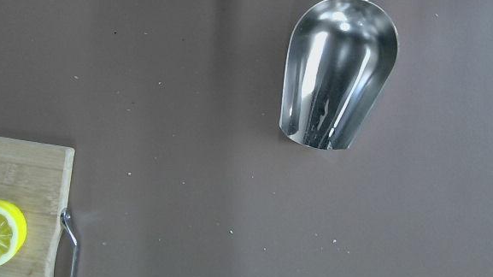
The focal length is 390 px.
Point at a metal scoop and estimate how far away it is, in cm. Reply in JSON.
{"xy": [338, 85], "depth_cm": 37.0}
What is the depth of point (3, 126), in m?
0.404
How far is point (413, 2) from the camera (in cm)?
39.6
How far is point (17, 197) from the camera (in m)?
0.385
